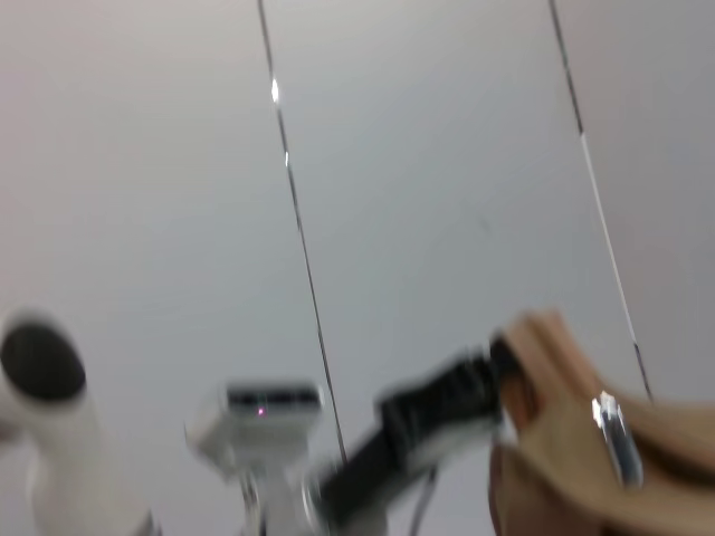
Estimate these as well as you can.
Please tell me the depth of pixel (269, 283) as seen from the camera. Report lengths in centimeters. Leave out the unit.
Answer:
81
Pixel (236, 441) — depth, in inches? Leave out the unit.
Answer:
19
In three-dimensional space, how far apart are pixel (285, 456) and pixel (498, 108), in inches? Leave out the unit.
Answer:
23
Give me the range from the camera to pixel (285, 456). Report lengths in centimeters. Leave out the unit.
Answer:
51
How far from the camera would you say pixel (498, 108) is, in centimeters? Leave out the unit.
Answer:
90
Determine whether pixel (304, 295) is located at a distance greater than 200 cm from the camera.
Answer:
nope
